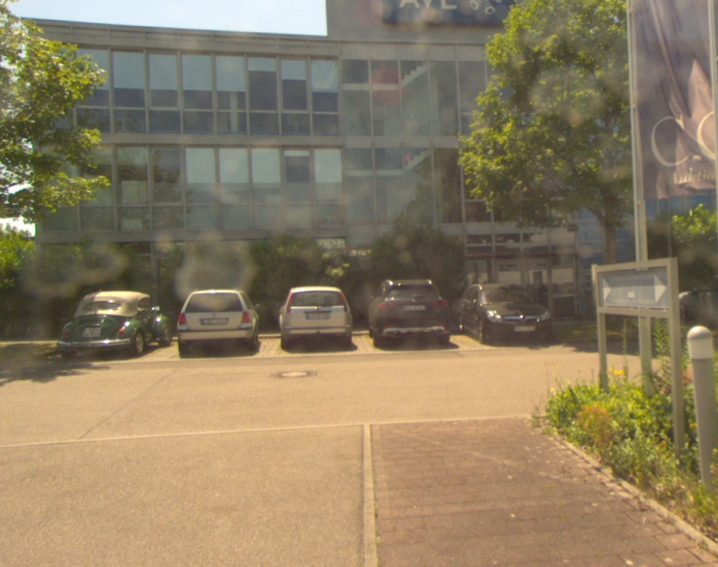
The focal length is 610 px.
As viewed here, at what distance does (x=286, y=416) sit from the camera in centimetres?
824

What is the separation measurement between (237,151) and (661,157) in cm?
2053

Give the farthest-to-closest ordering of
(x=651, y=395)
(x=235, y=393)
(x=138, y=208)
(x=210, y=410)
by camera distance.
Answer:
(x=138, y=208), (x=235, y=393), (x=210, y=410), (x=651, y=395)

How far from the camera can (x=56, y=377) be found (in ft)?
40.8

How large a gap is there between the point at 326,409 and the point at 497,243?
64.3 ft

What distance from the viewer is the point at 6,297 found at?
19.2 meters

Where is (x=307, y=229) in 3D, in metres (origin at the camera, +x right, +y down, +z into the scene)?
(-1.83, -2.13, 24.41)

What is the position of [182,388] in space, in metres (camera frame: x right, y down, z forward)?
(-2.88, 1.78, 10.79)

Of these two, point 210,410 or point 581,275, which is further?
point 581,275

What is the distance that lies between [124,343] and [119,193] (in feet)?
37.6

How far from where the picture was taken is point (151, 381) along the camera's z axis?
1167cm

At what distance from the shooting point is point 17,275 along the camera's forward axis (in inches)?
779

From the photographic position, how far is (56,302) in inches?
777

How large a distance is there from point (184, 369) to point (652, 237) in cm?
1714

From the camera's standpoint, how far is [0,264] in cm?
1942

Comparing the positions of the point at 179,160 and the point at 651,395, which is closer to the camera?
the point at 651,395

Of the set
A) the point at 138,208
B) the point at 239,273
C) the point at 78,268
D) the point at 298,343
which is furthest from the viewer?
the point at 138,208

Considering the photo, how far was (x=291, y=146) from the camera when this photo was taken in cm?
2418

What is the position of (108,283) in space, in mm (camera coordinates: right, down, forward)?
(-7337, 20, 19502)

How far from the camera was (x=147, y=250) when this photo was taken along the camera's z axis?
82.2ft

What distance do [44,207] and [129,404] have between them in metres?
10.1

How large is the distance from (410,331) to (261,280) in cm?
737

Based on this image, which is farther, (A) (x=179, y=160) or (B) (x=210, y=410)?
(A) (x=179, y=160)
